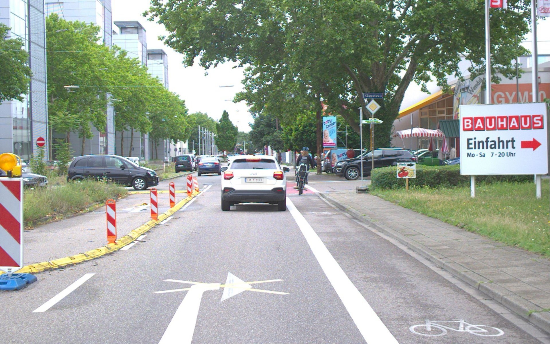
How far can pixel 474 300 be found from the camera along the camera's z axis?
34.1 feet

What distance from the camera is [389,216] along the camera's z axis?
23140 mm

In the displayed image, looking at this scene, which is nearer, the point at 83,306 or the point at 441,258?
the point at 83,306

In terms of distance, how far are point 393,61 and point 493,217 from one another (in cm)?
3304

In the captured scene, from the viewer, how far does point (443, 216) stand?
68.5 feet

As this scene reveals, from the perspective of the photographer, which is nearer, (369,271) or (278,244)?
(369,271)

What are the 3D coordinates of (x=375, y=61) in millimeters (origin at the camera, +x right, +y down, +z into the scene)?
(4991, -5219, 48088)

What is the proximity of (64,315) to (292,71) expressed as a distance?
51.1 meters

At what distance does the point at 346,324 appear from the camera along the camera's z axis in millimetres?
8867

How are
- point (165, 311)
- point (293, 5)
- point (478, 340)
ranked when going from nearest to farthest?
point (478, 340)
point (165, 311)
point (293, 5)

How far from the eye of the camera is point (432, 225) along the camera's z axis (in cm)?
1945

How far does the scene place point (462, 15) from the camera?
51083mm

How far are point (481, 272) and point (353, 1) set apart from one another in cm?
3576

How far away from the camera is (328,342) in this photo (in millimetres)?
8024

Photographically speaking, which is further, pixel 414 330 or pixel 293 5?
pixel 293 5

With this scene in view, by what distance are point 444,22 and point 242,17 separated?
10401 millimetres

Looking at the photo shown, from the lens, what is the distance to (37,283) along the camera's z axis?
38.1 ft

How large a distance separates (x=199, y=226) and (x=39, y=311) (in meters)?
11.3

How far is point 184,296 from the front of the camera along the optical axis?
34.4 feet

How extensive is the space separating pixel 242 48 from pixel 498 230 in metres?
38.8

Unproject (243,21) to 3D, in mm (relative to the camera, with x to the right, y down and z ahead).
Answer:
(-1573, -7684, 51645)

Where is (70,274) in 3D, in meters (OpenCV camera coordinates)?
(-2.62, 1.35, 12.66)

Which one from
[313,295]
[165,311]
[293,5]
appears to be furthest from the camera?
[293,5]
